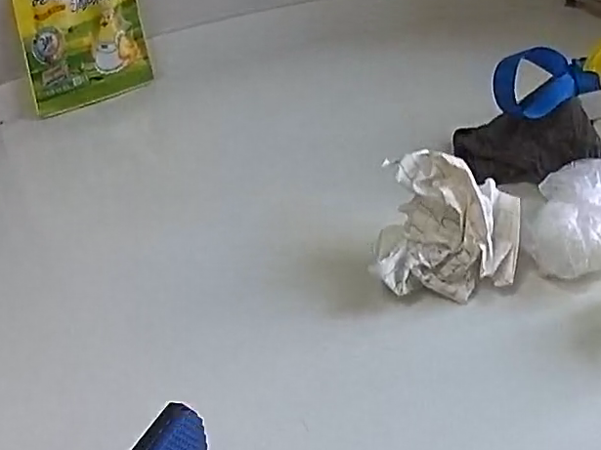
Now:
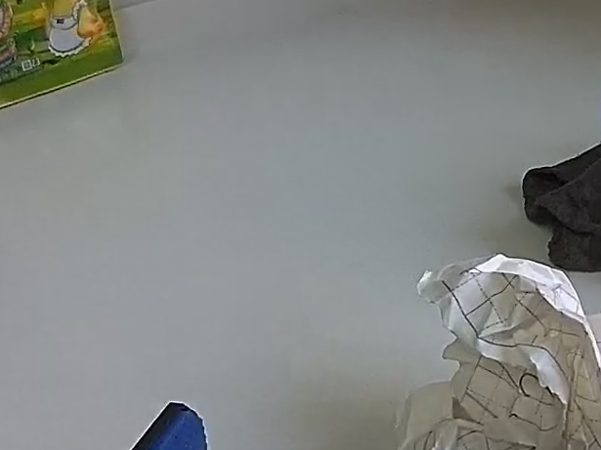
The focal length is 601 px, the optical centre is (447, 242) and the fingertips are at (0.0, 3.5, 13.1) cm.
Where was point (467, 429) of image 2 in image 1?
[412, 241]
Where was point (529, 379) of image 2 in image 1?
[443, 211]
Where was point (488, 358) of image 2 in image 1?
[419, 195]
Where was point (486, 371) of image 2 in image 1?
[420, 211]
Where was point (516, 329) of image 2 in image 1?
[433, 178]
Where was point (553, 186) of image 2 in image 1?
[470, 133]
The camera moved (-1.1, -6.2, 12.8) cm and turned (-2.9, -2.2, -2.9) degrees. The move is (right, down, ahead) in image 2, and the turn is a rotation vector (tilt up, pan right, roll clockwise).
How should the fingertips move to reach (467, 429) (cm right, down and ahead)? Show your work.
Match in image 1: (412, 241)
Lens distortion: small
With the camera's turn undone = (412, 241) rotated by (2.9, 2.2, 2.9) degrees = (436, 209)
Shift in y = 209 - 429 = -220 px
Pixels from centre = 209 - 242 = -33 px
Depth = (focal length * move down - pixels from centre * move ahead) / shift = (601 * (-6.2) - (-33) * 12.8) / (-220) = (-3726.2 - (-422.4)) / (-220) = -3303.8 / (-220) = 15.0 cm
Right of the camera: about 0.5 cm
Down from the camera: about 4.9 cm
Offset = (right, down, depth) - fingertips = (0.5, 4.9, 15.0) - (0.0, 3.5, 13.1) = (0.5, 1.4, 1.9) cm
Between the fingers? no
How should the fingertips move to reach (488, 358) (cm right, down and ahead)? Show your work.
Match in image 1: (419, 195)
Lens distortion: small
With the camera's turn undone = (419, 195) rotated by (2.9, 2.2, 2.9) degrees = (445, 164)
Shift in y = 164 - 358 = -194 px
Pixels from centre = 164 - 242 = -78 px
Depth = (focal length * move down - pixels from centre * move ahead) / shift = (601 * (-6.2) - (-78) * 12.8) / (-194) = (-3726.2 - (-998.4)) / (-194) = -2727.8 / (-194) = 14.1 cm
Right of the camera = (x - centre x) * depth / focal length = (488 - 447) * 14.1 / 601 = 1.0 cm
Down from the camera = (y - centre y) * depth / focal length = (358 - 242) * 14.1 / 601 = 2.7 cm
Offset = (right, down, depth) - fingertips = (1.0, 2.7, 14.1) - (0.0, 3.5, 13.1) = (1.0, -0.8, 1.0) cm
Between the fingers? maybe
